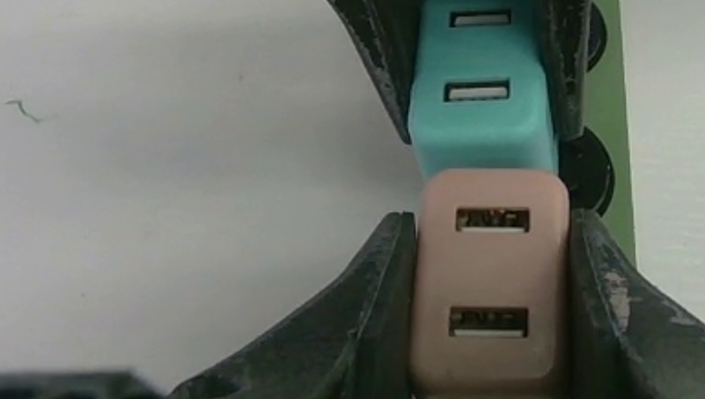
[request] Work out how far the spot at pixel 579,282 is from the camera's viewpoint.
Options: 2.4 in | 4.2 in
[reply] 4.2 in
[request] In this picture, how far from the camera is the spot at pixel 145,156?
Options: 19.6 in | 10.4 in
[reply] 10.4 in
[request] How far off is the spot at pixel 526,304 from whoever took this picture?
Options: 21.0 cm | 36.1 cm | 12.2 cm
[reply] 12.2 cm
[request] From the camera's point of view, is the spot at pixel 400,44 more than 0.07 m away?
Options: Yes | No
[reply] Yes
